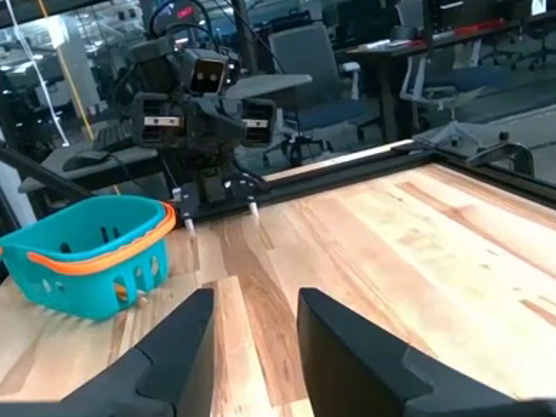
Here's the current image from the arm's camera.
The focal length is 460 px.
depth to the point at 336,259: 54 cm
camera-nearest of the point at 217,103 and the point at 489,26: the point at 217,103
distance from camera to the point at 257,137: 62 cm
depth at the point at 47,30: 310 cm
camera-to-point at 82,32 distance: 318 cm
depth to the point at 402,43: 278 cm
